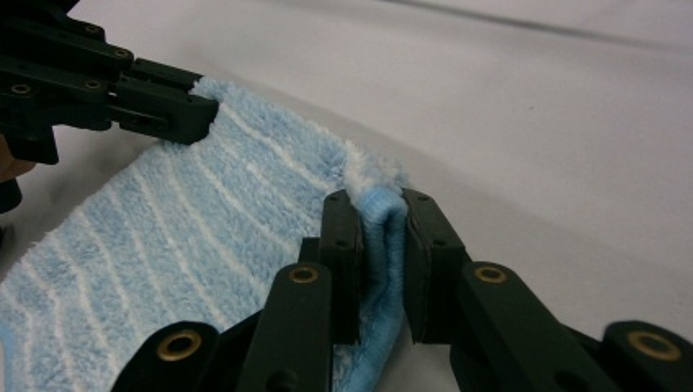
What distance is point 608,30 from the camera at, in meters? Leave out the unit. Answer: 0.119
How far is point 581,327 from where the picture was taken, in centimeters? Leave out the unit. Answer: 8.7
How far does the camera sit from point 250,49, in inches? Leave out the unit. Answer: 8.0
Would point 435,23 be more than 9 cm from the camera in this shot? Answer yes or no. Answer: Yes.
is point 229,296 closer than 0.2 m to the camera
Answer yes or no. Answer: Yes.
